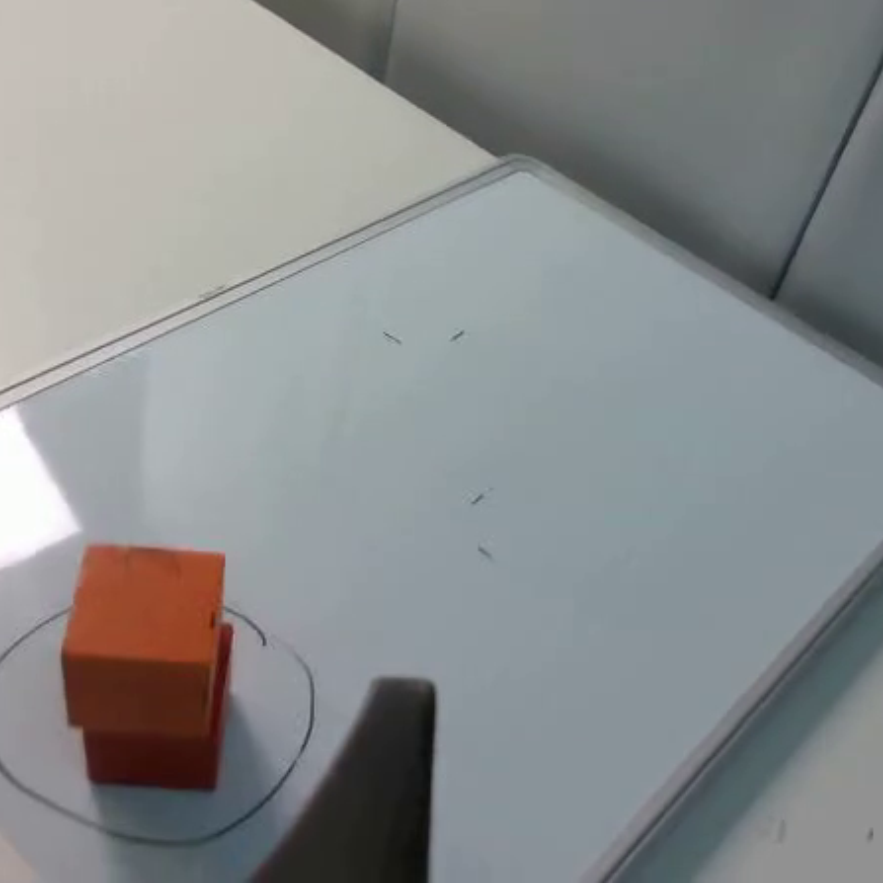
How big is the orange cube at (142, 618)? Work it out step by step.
Actual size: about 6.7 cm
Edge pixels: (133, 732), (148, 549)
Size in pixels = sqrt((148 - 133)^2 + (732 - 549)^2) = 184 px
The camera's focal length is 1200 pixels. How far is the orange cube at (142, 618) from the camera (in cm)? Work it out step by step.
Depth = focal length * actual size / size in pixels = 1200 * 6.7 / 184 = 43.7 cm
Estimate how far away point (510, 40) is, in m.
0.92
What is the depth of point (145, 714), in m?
0.44
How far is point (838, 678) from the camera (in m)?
0.60
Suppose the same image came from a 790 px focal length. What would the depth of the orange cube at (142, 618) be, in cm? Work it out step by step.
Depth = focal length * actual size / size in pixels = 790 * 6.7 / 184 = 28.8 cm
